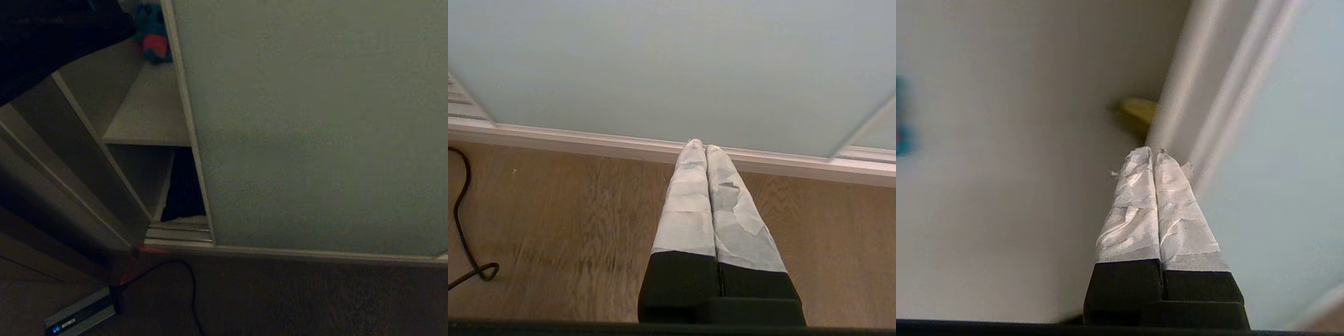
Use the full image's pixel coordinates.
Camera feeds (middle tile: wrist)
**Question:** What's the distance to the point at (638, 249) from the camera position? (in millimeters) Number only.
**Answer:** 727

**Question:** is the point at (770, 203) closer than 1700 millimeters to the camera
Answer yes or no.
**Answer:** yes

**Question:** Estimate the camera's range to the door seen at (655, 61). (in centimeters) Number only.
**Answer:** 50.5

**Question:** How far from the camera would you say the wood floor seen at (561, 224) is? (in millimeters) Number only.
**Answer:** 745

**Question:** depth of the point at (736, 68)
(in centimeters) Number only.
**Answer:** 50.3

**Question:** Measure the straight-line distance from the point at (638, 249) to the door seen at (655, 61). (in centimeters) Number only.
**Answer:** 44.1

